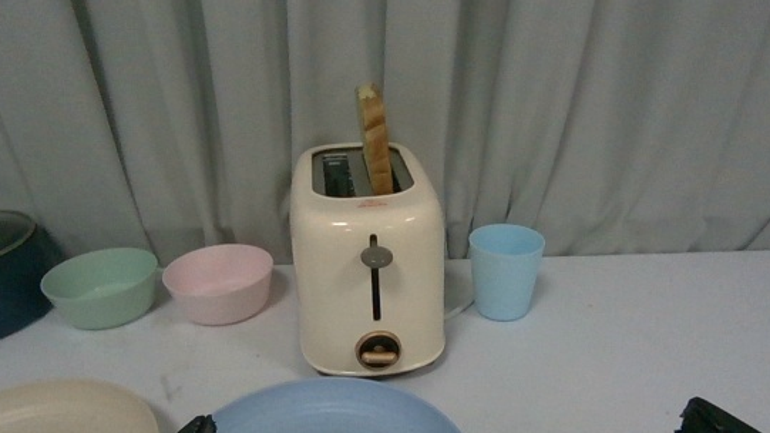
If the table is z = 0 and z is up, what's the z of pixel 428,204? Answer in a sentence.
Its height is 161 millimeters.
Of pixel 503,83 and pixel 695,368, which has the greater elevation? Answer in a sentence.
It's pixel 503,83.
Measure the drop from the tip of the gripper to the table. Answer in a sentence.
I'd estimate 260 millimeters.
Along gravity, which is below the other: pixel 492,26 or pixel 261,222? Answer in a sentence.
Pixel 261,222 is lower.
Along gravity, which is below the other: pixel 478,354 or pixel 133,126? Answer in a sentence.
Pixel 478,354 is lower.
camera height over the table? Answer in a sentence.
It's 329 millimeters up.
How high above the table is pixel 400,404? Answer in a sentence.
It's 17 millimeters up.
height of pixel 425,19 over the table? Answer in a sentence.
Its height is 287 millimeters.
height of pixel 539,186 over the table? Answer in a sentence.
Its height is 109 millimeters.
